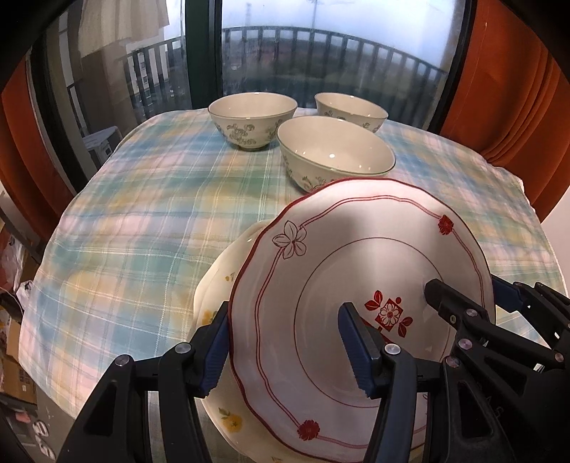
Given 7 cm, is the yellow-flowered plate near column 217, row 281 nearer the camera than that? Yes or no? no
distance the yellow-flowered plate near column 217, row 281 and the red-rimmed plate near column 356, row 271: It comes to 8.9 cm.
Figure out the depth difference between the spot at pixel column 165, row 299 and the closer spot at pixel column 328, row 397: About 6.1 cm further away.
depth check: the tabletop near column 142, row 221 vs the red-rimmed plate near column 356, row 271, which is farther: The tabletop is further.
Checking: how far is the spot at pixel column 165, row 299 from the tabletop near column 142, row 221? 10.5 cm or so.
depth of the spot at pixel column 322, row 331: 12.0 cm.
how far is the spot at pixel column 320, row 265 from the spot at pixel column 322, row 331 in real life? Close to 3.9 cm.
